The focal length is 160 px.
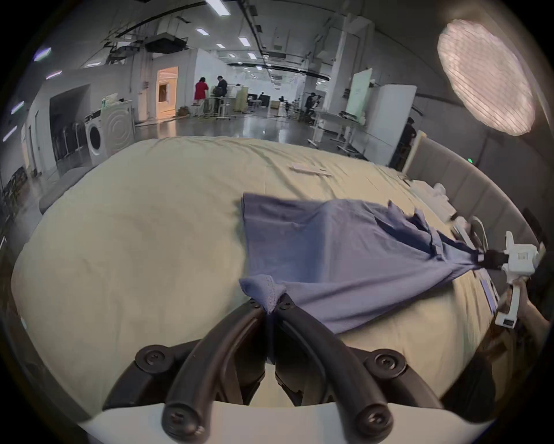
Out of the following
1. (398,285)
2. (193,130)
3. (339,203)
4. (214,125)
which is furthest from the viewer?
(214,125)

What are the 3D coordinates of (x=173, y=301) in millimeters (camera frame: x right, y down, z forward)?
(-137, 104, 173)

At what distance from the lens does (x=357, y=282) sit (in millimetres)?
202

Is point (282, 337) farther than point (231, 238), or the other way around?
point (231, 238)

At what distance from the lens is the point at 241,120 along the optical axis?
438.8cm

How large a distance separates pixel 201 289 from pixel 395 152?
126.16 inches

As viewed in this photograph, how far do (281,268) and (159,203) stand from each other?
310mm

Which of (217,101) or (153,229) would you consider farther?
(217,101)

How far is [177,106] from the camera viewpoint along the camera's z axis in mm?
4683

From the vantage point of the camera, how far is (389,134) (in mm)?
2242

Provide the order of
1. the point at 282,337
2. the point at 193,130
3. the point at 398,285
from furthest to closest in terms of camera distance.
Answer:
the point at 193,130, the point at 398,285, the point at 282,337

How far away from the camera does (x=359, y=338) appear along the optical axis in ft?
0.558

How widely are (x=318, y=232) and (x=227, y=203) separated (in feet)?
0.664

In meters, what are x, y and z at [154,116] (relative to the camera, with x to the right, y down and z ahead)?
(-4.912, -4.250, 4.408)

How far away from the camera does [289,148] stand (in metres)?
0.792

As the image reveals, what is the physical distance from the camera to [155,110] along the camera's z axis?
442.9 cm

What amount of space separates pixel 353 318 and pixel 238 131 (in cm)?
384.0

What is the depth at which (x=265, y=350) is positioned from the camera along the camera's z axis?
0.277 ft

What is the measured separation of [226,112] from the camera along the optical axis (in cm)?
460.5

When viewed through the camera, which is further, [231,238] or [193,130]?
[193,130]

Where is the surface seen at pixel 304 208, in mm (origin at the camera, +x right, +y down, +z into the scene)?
(60, -32, 351)

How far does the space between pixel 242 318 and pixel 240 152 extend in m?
0.660

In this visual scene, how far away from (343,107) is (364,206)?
5942mm
